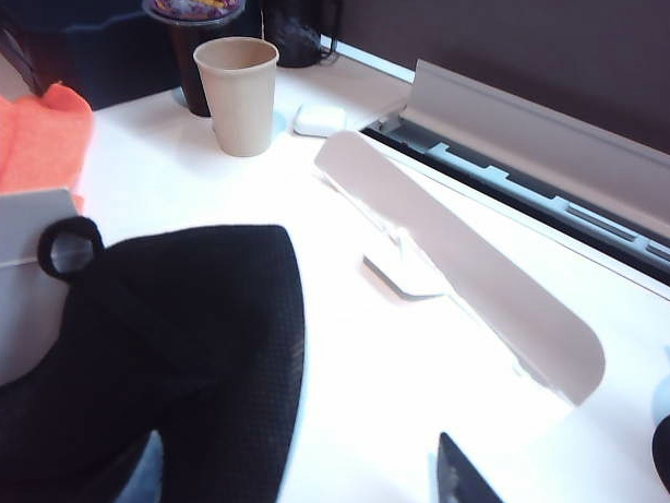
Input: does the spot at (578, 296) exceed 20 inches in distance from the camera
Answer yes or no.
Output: No
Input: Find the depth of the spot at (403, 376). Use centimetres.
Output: That's 31.6 centimetres.
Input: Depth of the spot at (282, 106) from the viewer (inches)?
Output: It's roughly 22.5 inches from the lens.
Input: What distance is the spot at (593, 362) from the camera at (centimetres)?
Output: Around 33.0 centimetres.
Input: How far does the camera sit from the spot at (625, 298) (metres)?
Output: Around 0.375 metres.
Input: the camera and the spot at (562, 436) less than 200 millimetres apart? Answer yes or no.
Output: No
